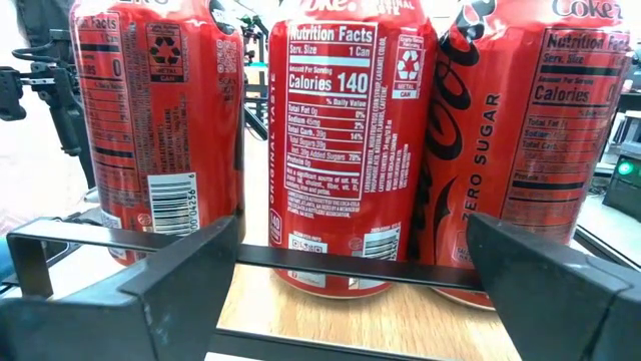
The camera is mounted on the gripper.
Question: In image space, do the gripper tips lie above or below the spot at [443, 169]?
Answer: Below.

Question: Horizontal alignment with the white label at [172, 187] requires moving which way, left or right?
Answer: Left.

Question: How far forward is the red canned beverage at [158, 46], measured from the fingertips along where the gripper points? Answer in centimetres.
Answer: 4.4 centimetres.

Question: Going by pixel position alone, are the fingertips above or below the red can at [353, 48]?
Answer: Below.

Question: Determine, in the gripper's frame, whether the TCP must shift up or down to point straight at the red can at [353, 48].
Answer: Up.

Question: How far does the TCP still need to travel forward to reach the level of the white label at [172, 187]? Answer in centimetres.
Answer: 4.3 centimetres.

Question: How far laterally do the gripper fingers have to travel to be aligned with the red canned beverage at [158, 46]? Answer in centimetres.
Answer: Left by 7.5 centimetres.

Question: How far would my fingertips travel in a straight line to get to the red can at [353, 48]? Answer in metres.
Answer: 0.067 metres.

